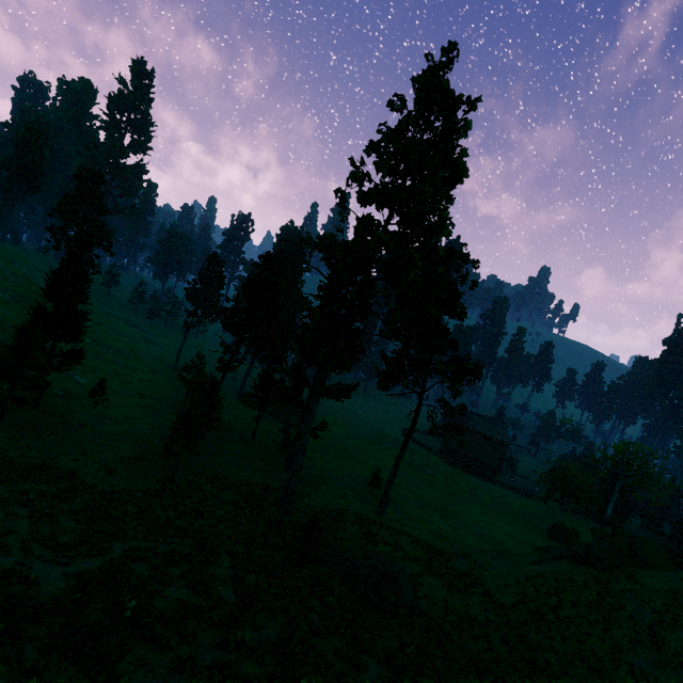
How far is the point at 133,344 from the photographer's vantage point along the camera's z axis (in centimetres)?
6781

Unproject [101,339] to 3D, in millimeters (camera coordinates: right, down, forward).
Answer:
(-42576, -284, 60688)

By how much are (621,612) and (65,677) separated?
29.3 meters

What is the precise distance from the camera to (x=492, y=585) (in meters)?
26.5

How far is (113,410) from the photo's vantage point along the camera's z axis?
40906mm

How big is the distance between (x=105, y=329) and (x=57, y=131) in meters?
50.6

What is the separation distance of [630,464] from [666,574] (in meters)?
43.6

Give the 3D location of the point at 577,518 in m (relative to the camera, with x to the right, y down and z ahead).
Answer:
(42.25, 31.56, 61.03)

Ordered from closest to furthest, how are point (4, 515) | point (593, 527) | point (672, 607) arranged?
point (4, 515) → point (672, 607) → point (593, 527)

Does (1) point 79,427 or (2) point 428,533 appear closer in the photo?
(1) point 79,427

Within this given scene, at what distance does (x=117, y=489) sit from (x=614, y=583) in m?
36.8

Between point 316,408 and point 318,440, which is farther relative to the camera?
point 318,440

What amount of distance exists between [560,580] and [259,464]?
30819 millimetres

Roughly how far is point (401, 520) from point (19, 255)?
8547cm

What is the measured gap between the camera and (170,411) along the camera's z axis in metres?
49.2

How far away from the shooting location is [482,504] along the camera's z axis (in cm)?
5484

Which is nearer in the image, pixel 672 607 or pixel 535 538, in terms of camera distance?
pixel 672 607

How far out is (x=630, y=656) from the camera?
62.6ft

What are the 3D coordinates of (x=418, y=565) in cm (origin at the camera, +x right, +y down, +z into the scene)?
(635, 1836, 2805)

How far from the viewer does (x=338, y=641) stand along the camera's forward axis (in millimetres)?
16266

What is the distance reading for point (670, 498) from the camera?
256 feet

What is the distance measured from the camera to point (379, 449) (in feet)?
214

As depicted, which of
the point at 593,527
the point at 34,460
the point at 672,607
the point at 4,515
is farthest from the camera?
the point at 593,527
